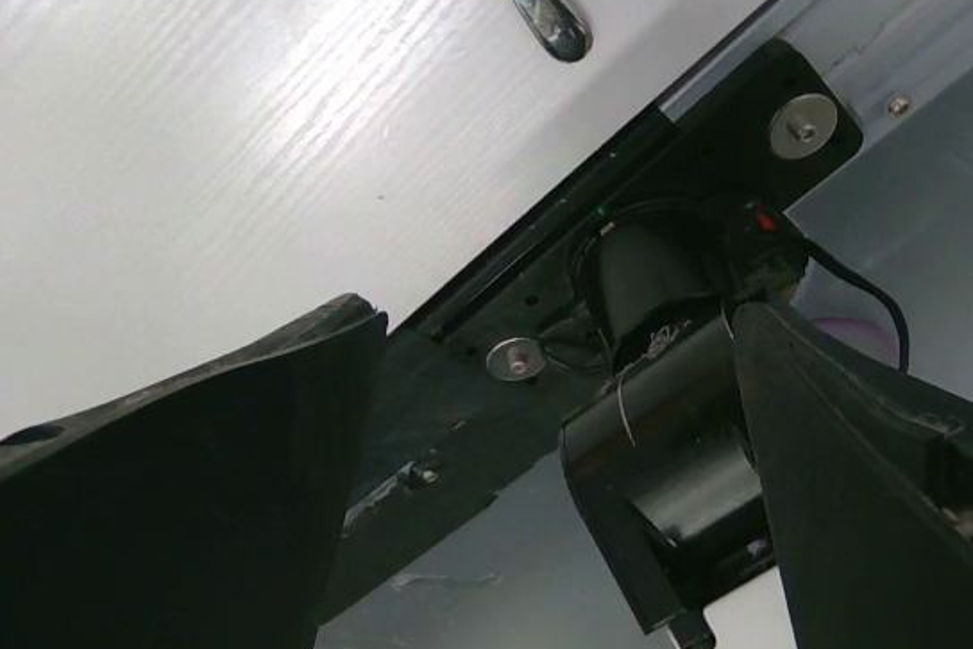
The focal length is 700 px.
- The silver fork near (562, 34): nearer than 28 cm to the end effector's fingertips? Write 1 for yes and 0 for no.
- 1
